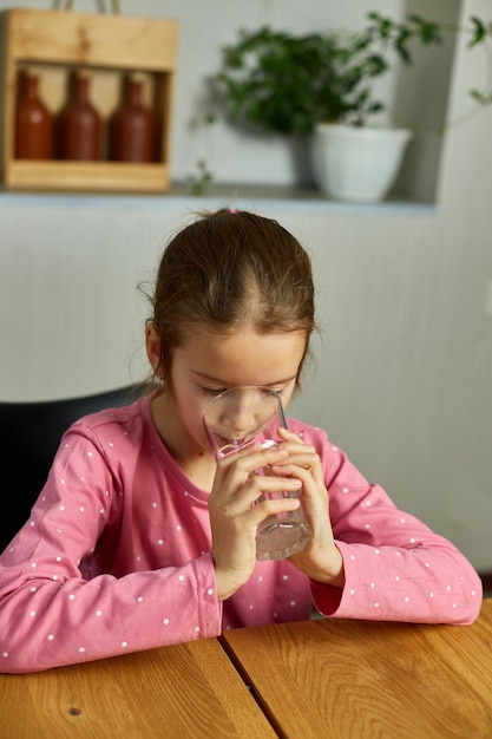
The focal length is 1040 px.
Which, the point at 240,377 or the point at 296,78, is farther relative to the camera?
the point at 296,78

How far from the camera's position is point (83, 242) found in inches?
94.4

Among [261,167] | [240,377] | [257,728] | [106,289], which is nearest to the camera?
[257,728]

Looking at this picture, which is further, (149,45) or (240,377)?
(149,45)

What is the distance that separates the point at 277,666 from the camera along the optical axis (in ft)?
3.70

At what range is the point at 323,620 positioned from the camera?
4.09ft

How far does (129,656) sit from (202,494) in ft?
1.06

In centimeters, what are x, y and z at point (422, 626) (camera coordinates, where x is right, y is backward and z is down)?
(22, -127, 31)

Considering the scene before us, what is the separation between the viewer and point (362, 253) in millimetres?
2709

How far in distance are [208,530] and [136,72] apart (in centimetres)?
152

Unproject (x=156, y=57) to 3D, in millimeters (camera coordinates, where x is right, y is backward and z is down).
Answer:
(-212, -2475, -739)

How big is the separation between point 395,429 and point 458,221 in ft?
1.97

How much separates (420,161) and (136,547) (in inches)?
71.0

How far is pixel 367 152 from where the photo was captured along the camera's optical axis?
2682 millimetres

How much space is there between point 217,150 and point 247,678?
1.95 m

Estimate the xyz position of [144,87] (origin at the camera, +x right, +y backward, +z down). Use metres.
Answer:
(-0.25, -2.61, -0.70)

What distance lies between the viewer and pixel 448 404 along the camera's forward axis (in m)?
2.97

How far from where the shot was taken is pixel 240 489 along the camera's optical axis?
1095 mm

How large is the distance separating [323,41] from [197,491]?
172cm

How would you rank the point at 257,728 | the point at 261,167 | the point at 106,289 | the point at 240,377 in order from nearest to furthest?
1. the point at 257,728
2. the point at 240,377
3. the point at 106,289
4. the point at 261,167

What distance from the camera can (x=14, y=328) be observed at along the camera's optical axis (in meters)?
2.39

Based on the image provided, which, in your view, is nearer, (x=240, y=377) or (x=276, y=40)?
(x=240, y=377)

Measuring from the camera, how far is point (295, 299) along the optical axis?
50.8 inches
